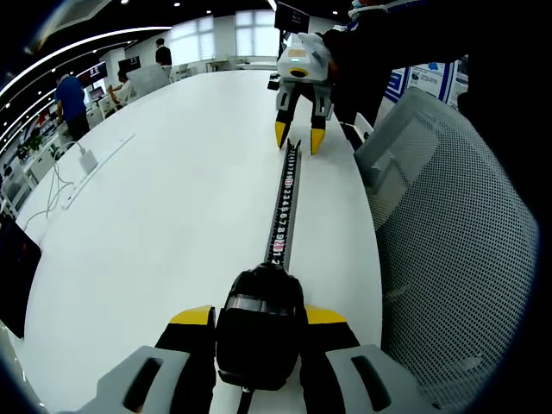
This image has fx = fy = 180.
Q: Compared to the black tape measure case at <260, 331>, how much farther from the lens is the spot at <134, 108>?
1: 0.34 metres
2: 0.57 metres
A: 2
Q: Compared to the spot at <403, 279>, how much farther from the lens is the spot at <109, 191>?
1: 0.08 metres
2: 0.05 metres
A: 1
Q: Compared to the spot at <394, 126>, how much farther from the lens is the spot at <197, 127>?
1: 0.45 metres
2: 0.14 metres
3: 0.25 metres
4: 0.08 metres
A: 2
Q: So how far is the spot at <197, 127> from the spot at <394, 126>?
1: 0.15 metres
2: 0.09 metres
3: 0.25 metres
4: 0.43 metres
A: 4
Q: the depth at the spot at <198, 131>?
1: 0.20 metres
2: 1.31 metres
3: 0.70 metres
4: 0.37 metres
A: 4
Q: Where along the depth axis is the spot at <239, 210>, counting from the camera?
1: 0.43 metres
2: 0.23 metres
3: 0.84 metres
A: 2
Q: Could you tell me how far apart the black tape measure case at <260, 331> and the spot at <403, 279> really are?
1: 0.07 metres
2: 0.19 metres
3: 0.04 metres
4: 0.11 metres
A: 2
